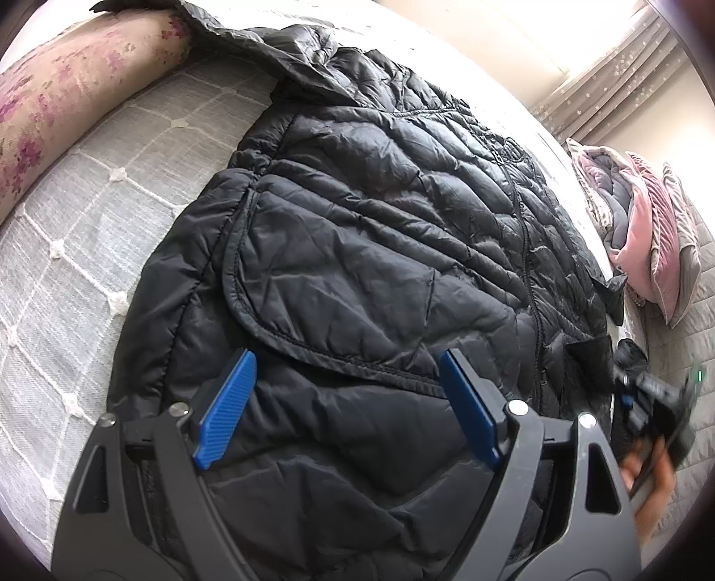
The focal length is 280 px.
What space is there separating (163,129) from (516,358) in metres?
0.324

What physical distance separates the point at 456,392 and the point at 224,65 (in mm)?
368

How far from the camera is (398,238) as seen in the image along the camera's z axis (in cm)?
17.7

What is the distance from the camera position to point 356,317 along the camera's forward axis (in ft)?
0.442

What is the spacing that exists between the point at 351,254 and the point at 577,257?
0.431 metres

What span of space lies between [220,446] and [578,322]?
401mm

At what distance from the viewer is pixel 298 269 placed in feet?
0.452

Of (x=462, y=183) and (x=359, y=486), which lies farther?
(x=462, y=183)

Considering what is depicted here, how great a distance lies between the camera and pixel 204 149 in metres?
0.174

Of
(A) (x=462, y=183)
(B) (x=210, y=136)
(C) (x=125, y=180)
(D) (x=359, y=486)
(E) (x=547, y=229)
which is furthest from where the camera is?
(E) (x=547, y=229)

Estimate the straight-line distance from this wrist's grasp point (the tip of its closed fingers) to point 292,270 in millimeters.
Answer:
49

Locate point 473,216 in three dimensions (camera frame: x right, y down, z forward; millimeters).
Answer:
(113, -60, 221)

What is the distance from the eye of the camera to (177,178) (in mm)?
158

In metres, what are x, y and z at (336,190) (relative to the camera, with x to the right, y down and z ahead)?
(-0.006, -0.061, 0.174)

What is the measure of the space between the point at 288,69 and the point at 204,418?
23.1cm

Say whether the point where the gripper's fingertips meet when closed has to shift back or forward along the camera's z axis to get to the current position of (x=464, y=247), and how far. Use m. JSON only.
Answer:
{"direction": "forward", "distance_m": 0.072}

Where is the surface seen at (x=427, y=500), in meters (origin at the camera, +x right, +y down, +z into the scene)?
(0.043, 0.113, 0.107)

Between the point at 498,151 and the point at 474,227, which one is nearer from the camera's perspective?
the point at 474,227

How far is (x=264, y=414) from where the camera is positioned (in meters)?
0.106

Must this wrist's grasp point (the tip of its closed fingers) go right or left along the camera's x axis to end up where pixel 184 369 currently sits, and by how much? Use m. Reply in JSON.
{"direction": "left", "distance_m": 0.073}

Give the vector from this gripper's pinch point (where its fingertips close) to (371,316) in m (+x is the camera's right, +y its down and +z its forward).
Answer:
(0.013, -0.019, 0.007)

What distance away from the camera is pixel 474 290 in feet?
0.553

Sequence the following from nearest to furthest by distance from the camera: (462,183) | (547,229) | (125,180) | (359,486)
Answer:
(359,486) < (125,180) < (462,183) < (547,229)

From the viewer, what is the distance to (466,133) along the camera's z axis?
12.65 inches

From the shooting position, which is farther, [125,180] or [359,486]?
[125,180]

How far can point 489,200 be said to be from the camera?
9.86 inches

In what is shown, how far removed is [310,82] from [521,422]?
0.248 meters
